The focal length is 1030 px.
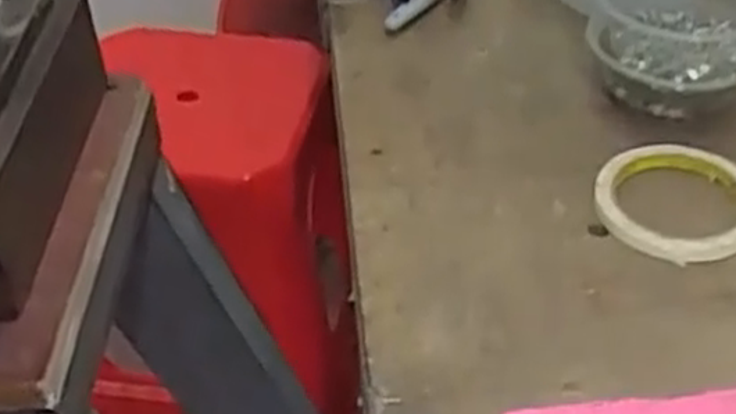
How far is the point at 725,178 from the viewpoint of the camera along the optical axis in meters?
0.593

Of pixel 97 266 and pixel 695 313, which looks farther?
pixel 97 266

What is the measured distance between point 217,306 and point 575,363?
0.451 meters

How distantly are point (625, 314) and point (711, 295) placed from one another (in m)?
0.048

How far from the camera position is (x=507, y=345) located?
0.515 m

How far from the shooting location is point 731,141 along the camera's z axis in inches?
25.74

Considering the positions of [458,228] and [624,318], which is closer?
[624,318]

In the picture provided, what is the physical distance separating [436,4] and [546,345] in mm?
363

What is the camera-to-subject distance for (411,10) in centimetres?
74.9

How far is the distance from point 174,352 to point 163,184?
220mm

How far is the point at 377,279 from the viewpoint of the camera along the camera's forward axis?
544mm

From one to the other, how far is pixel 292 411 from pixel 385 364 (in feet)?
1.661

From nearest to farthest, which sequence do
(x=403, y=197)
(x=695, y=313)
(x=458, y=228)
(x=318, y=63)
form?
(x=695, y=313)
(x=458, y=228)
(x=403, y=197)
(x=318, y=63)

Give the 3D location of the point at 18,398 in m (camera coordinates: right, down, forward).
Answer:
(-0.177, 0.098, 0.560)

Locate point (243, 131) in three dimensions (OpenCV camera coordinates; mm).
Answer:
(-132, -82, 1148)

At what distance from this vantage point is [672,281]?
21.15 inches

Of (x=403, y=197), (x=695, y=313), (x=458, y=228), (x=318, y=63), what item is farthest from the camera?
(x=318, y=63)

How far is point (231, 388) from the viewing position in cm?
99.0

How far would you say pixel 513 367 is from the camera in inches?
19.84

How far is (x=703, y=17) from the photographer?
655mm

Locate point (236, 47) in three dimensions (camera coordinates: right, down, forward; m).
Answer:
(-0.144, -0.179, 1.193)

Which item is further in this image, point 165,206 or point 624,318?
point 165,206

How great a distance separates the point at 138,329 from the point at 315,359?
1.070 ft
